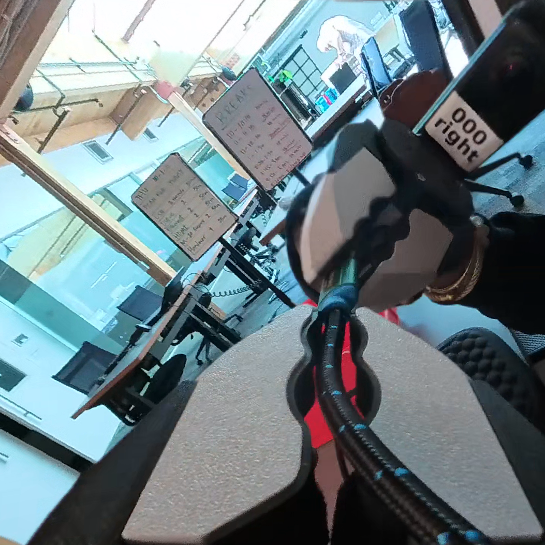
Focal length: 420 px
Range to the spot at pixel (125, 240)?
[A] 1.3 m [B] 5.0 m [C] 3.2 m [D] 2.1 m
Answer: [B]
Tell me how far into the scene the spot at pixel (354, 21) sits, measured from the camera.
[A] 22.3 m [B] 10.4 m [C] 4.8 m
Answer: [C]
Compare the depth of the spot at pixel (229, 225) and the spot at pixel (490, 95). Which is farther?
[A] the spot at pixel (229, 225) [B] the spot at pixel (490, 95)
Answer: [A]
Find which of the spot at pixel (229, 479) and the spot at pixel (164, 384) lies farther from the camera.
[A] the spot at pixel (164, 384) [B] the spot at pixel (229, 479)
Answer: [A]
What's the depth of the spot at pixel (91, 434) in this frame?
[A] 5.1 m [B] 9.9 m
Answer: [A]
